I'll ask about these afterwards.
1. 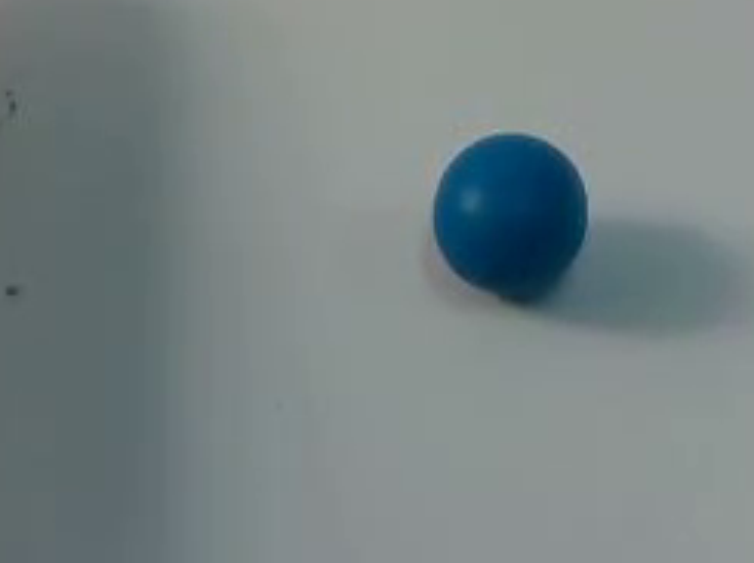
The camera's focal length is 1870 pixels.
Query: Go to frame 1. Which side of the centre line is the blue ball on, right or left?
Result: right
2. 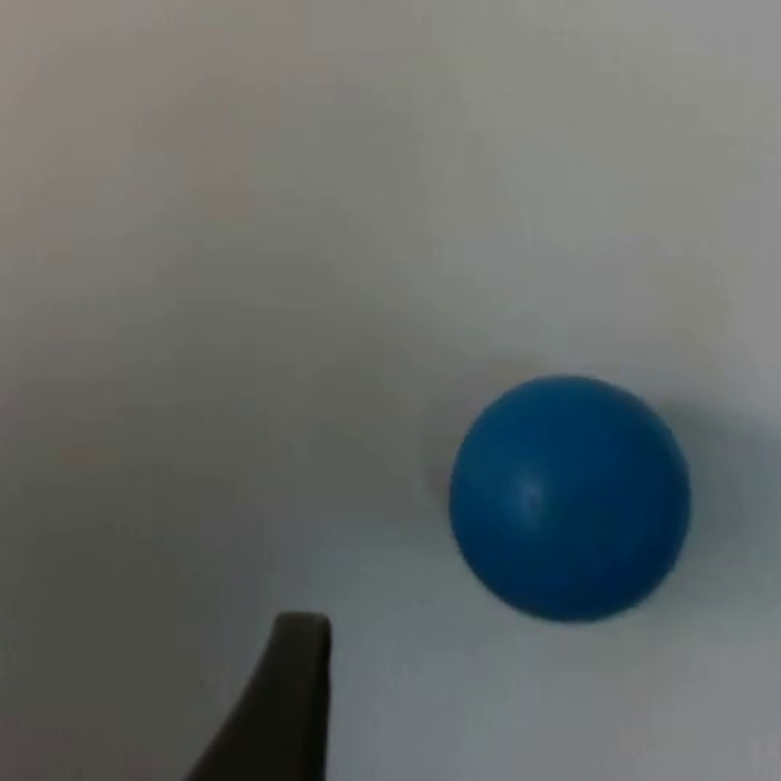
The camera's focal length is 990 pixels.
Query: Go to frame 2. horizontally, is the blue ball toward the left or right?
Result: right
